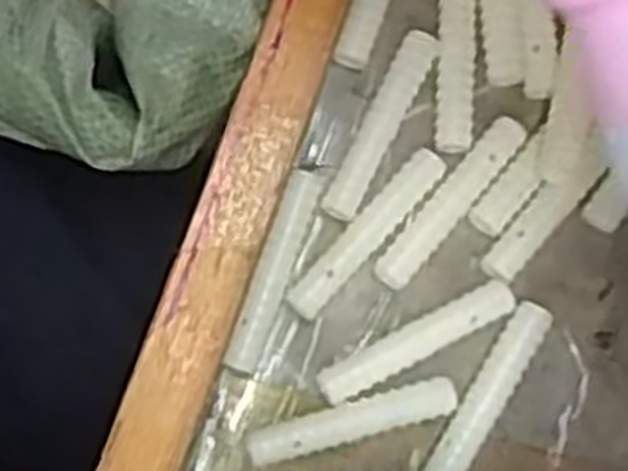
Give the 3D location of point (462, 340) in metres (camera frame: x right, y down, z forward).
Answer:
(0.055, 0.039, 0.430)

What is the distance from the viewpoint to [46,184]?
48.6 cm

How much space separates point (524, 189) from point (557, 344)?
0.200ft

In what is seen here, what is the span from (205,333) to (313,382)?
0.160 feet

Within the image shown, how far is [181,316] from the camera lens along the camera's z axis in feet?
1.31

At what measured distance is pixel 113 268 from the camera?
0.48 m

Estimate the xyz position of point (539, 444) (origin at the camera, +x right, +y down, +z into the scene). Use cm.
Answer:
(8.4, 7.9, 43.4)

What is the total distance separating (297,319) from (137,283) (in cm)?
8.9

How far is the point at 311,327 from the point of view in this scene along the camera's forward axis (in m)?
0.43

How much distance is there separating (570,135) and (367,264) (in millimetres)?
88

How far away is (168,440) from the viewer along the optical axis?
39.5 cm

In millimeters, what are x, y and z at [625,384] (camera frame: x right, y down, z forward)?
(118, 57, 444)

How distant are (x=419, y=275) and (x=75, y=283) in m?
0.15

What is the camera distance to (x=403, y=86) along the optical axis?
44.3cm

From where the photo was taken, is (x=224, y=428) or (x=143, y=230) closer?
(x=224, y=428)

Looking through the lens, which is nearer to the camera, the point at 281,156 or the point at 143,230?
the point at 281,156

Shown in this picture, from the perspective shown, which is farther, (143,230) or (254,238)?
(143,230)

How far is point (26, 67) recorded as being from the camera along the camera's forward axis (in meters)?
0.43

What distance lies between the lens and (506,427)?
17.07 inches

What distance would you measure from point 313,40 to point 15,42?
0.385 ft

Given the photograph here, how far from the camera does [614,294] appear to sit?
448 mm
